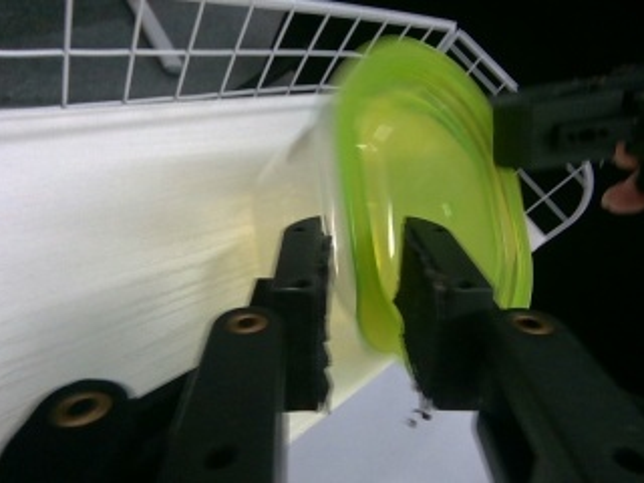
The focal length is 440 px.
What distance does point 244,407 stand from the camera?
0.06 m

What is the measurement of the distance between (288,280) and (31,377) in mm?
86

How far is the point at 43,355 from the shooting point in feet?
0.40

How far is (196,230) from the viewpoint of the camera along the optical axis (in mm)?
170

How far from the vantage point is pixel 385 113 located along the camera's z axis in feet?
0.48

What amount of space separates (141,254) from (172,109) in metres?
0.08

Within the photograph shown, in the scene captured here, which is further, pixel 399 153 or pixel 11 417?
pixel 399 153

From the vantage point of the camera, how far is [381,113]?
0.15 m

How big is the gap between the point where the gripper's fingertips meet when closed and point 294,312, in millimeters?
38

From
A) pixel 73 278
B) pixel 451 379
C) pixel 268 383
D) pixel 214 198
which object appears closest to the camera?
pixel 268 383

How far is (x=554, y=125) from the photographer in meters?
0.15

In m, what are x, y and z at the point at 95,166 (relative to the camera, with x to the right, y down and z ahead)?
(-0.086, -0.029, 0.165)

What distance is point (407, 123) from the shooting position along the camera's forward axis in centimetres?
15.3

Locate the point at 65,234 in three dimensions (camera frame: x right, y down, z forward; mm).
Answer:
(-85, -2, 144)

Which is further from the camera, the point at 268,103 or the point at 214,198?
the point at 268,103

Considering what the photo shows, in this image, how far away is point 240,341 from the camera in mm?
67

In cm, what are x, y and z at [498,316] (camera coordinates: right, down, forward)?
(3.0, 1.3, 7.4)

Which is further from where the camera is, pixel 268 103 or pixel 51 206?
pixel 268 103

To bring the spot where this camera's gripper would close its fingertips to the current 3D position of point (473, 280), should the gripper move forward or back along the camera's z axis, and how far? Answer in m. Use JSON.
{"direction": "back", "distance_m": 0.033}

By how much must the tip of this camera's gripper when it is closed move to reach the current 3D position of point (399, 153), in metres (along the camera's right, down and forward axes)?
(0.017, -0.038, 0.038)

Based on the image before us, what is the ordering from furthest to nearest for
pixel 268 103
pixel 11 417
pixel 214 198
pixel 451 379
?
pixel 268 103 > pixel 214 198 > pixel 11 417 > pixel 451 379

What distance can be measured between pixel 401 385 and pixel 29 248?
0.36m

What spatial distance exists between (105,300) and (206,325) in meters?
0.03

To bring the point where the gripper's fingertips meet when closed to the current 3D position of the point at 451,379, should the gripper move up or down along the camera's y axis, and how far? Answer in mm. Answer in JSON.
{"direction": "down", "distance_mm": 18}

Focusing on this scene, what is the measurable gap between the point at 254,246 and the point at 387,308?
86mm

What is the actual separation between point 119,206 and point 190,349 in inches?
2.37

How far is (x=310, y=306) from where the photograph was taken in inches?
3.10
